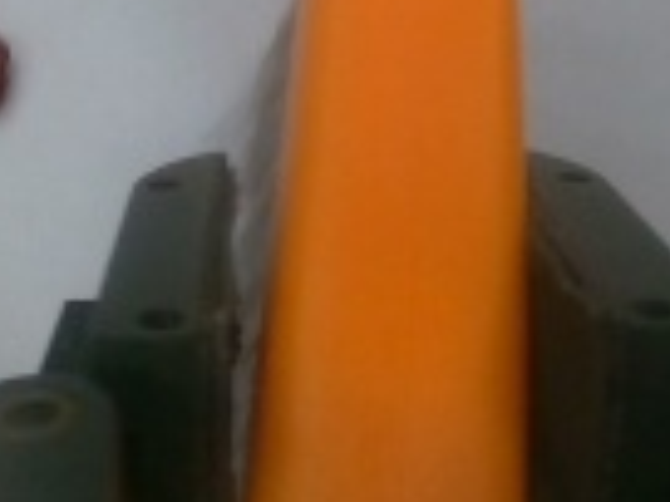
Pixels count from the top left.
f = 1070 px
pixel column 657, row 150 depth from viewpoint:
0.177m
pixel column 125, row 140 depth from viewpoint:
0.176m
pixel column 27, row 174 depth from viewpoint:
0.173m
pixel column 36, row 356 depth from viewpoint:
0.161m
